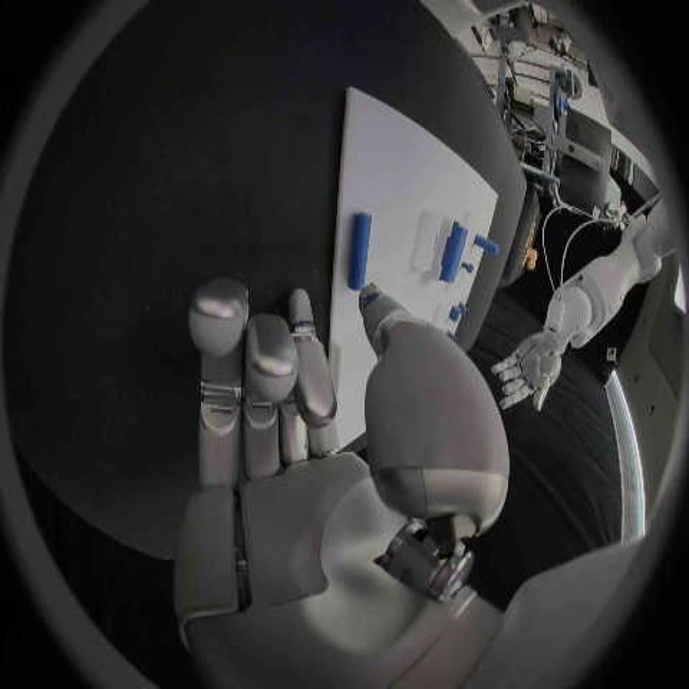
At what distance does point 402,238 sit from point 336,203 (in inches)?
3.22

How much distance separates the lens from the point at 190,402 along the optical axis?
0.132 meters

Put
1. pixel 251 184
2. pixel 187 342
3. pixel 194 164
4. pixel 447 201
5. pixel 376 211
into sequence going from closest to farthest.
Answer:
pixel 194 164 < pixel 251 184 < pixel 187 342 < pixel 376 211 < pixel 447 201

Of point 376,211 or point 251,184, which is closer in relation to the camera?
point 251,184

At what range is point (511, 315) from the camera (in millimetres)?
1779

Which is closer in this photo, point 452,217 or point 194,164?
point 194,164

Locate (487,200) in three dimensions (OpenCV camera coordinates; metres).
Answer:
(0.265, -0.205, 0.248)

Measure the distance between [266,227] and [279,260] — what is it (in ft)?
0.070

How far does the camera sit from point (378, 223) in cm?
15.2

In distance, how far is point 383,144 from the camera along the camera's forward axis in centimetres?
11.7

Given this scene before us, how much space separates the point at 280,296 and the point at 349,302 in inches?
2.59

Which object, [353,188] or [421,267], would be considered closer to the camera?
[353,188]

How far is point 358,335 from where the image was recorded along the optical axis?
20.7 centimetres

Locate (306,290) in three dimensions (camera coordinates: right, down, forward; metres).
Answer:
(-0.026, -0.034, 0.151)

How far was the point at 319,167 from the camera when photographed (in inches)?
4.23

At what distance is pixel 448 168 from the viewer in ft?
0.536

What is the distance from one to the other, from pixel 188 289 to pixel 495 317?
241.0cm

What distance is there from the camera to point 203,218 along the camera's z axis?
0.085 metres

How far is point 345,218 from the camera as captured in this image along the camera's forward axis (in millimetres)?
134

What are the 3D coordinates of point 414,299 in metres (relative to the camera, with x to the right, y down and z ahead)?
(0.098, -0.046, 0.238)

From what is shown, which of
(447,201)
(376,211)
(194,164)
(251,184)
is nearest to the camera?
(194,164)

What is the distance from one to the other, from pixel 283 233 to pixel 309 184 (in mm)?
32

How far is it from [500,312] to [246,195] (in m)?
2.564
